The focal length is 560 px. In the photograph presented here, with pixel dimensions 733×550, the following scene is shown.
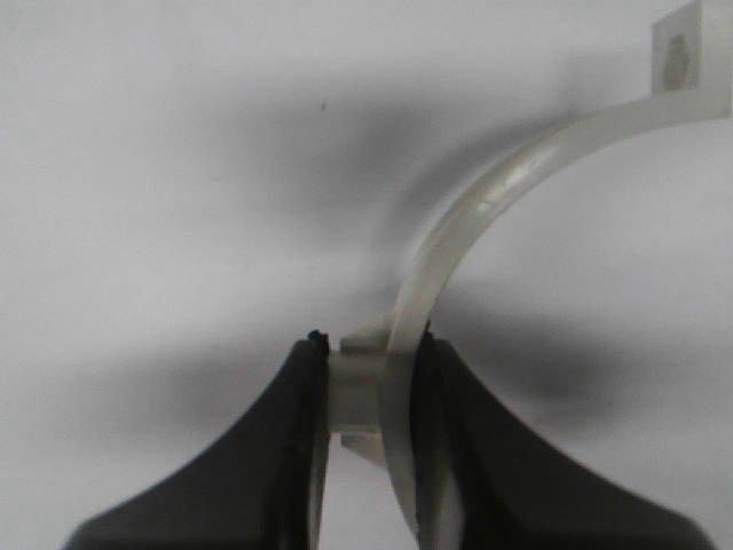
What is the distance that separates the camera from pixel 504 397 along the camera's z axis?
166 mm

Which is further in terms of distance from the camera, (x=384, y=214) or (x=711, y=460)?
(x=711, y=460)

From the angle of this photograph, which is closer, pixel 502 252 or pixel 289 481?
pixel 289 481

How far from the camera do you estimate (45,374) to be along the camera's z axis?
6.03 inches

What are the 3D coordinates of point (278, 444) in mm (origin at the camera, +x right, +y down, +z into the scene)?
(-13, 27, 80)

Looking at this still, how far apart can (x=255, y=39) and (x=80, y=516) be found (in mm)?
140

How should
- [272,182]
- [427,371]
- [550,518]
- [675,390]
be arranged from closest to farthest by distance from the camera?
[550,518], [427,371], [272,182], [675,390]

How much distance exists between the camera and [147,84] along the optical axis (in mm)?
146

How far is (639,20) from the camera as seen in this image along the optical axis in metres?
0.157

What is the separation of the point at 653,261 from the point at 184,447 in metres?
0.146

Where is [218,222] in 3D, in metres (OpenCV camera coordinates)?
(-0.040, -0.007, 0.152)

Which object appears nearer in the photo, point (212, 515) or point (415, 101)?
point (212, 515)

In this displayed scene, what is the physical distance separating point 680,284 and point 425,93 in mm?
95

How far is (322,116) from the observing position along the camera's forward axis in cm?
15.2

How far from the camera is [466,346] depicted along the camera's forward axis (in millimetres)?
162

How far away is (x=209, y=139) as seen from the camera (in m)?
0.150

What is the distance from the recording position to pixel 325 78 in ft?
0.494

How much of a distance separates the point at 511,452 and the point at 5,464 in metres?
0.146

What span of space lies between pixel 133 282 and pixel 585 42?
0.460 ft

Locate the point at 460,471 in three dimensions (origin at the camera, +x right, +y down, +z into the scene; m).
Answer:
(0.013, 0.030, 0.077)

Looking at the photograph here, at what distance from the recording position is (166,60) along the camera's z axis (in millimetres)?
146

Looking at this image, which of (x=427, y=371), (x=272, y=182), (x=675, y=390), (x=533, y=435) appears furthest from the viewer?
(x=675, y=390)

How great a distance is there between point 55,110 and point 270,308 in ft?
0.246
